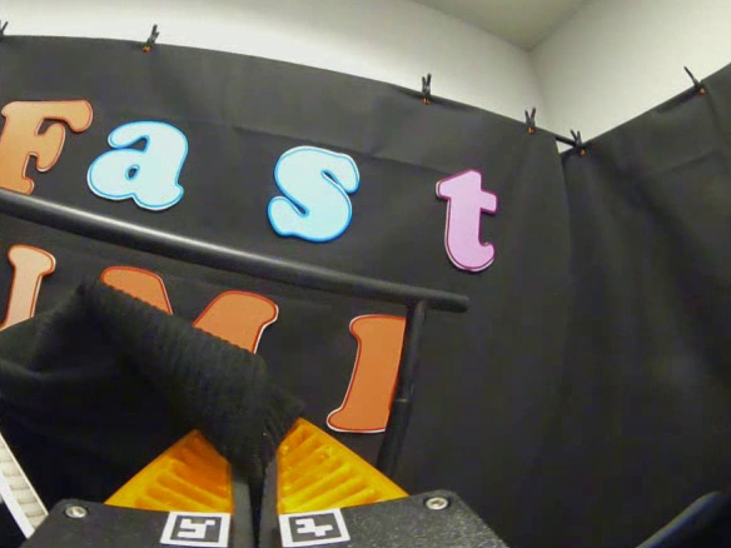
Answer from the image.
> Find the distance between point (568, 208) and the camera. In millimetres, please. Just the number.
1179
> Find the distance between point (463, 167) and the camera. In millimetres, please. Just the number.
1035
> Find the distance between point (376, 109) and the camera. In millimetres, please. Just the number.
991
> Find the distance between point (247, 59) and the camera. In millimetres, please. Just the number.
930
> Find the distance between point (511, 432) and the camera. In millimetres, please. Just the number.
951
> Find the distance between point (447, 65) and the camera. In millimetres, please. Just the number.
1632
